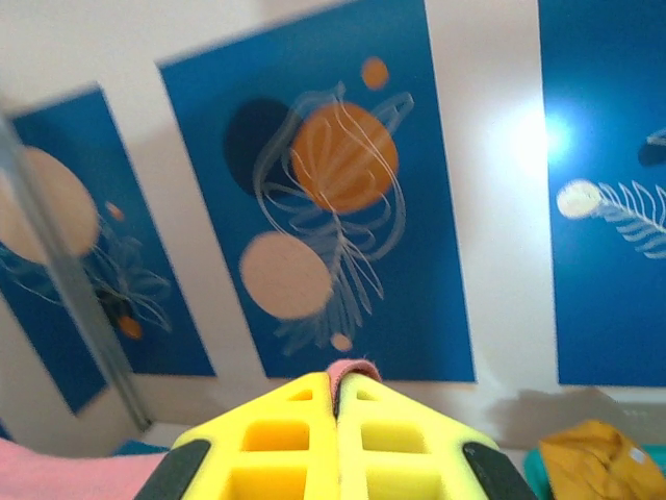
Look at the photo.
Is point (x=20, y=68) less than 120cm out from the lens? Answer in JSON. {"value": true}
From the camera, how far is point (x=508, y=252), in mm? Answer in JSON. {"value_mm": 589}
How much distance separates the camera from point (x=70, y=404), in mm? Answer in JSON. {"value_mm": 874}
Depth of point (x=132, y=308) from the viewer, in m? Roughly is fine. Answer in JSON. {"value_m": 0.89}
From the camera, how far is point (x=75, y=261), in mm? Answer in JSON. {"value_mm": 882}
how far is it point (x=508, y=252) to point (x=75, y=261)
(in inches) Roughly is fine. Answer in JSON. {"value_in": 34}
